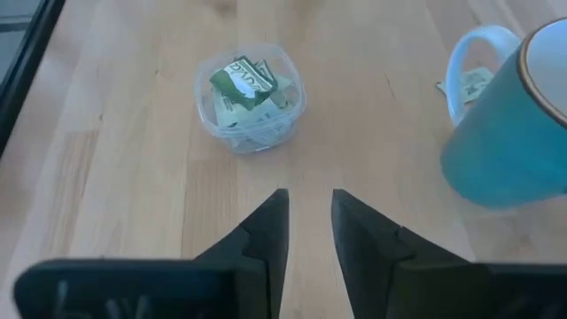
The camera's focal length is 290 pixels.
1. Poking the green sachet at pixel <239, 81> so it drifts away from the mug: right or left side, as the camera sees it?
right
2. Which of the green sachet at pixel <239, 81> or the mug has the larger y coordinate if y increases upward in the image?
the green sachet
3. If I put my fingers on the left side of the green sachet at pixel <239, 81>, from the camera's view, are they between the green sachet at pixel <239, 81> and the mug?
no
